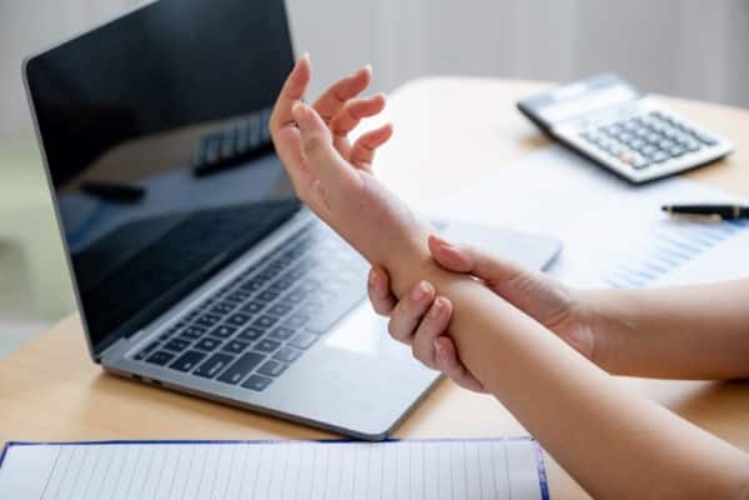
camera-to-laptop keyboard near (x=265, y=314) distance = 111 centimetres
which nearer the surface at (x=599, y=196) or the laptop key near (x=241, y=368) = the laptop key near (x=241, y=368)
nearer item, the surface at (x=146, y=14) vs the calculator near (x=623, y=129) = the surface at (x=146, y=14)
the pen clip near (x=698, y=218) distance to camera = 125 centimetres
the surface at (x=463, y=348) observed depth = 100 centimetres
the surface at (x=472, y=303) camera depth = 101 centimetres
